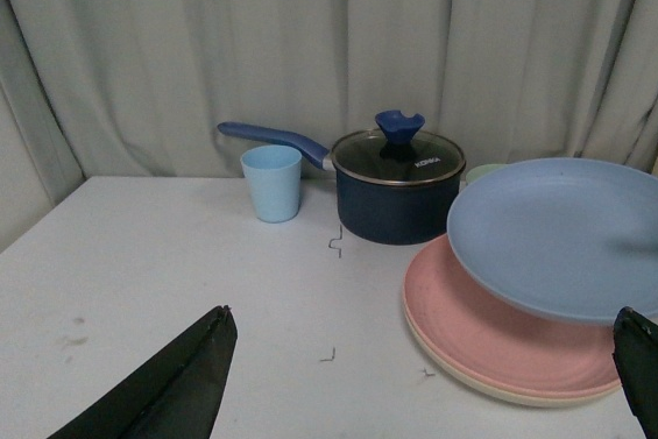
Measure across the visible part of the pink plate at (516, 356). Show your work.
Actual span ≈ 19.2 cm
Opposite edges: (405, 281), (606, 393)
Span in the image = √((606 - 405)² + (393 - 281)²) = 230 px
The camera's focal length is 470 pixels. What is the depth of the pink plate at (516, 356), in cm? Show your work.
Distance from the camera = focal length · actual span / span in the image = 470 · 19.2 / 230 = 39.2 cm
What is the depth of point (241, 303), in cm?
48.0
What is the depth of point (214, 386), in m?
0.091
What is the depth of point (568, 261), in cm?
40.9
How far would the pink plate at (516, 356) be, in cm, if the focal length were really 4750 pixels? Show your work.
Distance from the camera = focal length · actual span / span in the image = 4750 · 19.2 / 230 = 396.5 cm
